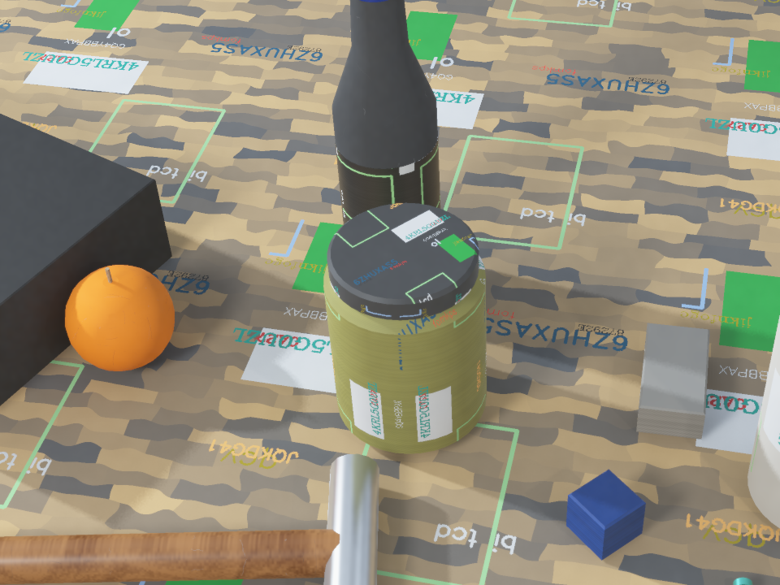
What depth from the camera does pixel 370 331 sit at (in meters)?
0.696

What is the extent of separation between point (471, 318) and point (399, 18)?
0.542 feet

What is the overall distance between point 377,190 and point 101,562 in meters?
0.256

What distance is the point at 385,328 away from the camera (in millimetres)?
694

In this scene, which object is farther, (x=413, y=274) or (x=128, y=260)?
(x=128, y=260)

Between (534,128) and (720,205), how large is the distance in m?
0.150

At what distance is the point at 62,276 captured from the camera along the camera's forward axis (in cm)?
81.3

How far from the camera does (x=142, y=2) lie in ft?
3.725

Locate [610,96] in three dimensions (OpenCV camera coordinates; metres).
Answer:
(0.163, -0.145, 1.004)

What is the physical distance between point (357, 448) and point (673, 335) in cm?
19.6

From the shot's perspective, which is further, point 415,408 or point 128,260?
point 128,260

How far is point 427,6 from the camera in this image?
1.108 metres

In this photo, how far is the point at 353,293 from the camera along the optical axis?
691 mm

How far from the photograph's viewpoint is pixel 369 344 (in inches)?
27.71

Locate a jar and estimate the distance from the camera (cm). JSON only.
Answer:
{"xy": [407, 327], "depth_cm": 69.3}

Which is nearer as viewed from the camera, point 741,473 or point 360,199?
point 741,473

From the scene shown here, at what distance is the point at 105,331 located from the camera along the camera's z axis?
784mm

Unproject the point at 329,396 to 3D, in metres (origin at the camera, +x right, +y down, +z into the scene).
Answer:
(-0.036, 0.062, 0.800)
